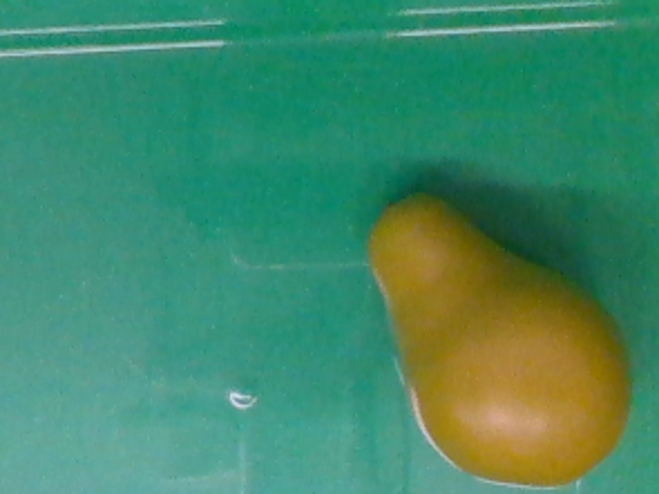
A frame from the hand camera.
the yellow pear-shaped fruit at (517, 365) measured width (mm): 81
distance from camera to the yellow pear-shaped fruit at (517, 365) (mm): 385
